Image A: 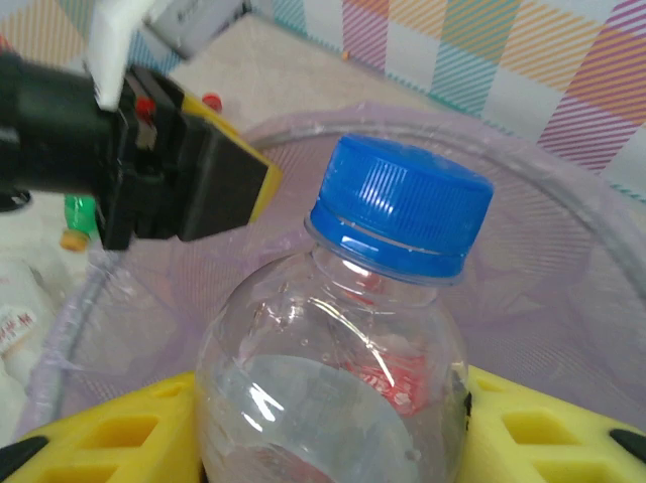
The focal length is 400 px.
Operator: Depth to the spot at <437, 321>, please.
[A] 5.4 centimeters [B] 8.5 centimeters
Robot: B
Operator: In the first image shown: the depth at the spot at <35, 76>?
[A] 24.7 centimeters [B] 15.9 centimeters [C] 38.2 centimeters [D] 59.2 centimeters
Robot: B
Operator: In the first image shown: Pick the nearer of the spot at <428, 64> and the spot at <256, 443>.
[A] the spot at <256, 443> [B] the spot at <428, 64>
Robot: A
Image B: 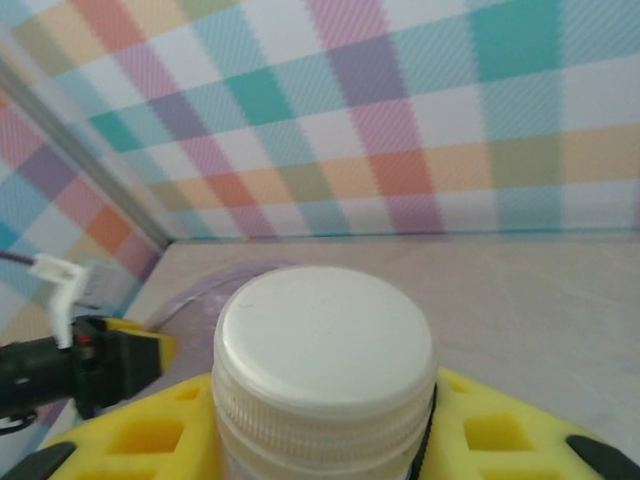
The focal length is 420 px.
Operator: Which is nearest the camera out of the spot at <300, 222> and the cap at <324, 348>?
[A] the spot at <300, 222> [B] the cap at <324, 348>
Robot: B
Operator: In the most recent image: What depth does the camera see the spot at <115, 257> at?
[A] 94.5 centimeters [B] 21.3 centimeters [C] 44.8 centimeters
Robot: A
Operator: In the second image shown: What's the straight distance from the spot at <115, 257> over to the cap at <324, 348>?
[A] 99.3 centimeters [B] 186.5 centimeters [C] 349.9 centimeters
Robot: A
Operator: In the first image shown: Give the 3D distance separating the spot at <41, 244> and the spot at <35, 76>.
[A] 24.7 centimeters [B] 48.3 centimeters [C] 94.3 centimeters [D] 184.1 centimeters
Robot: B
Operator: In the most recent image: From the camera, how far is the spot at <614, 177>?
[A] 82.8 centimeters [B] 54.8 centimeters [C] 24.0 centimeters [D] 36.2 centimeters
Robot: B
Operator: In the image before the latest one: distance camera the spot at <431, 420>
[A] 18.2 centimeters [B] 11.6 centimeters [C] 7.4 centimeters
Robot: C
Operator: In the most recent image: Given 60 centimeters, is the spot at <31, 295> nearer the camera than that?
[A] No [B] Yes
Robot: A
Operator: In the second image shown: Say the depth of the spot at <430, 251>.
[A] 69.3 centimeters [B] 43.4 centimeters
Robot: A
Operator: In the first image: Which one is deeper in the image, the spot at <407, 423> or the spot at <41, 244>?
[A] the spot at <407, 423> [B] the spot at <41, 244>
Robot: B
